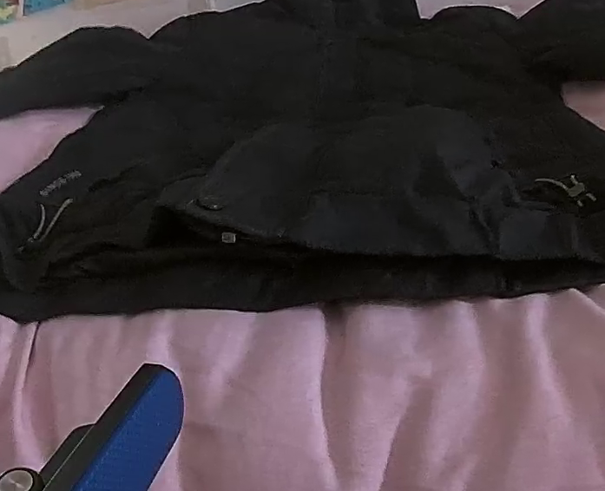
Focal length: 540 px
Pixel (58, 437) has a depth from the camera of 23 cm.
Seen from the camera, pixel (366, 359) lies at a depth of 24 cm.
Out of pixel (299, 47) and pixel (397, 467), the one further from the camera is pixel (299, 47).
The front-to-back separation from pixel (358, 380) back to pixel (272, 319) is 4 cm.
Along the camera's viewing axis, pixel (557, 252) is 25 cm out.
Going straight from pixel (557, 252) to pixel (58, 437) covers 27 cm.
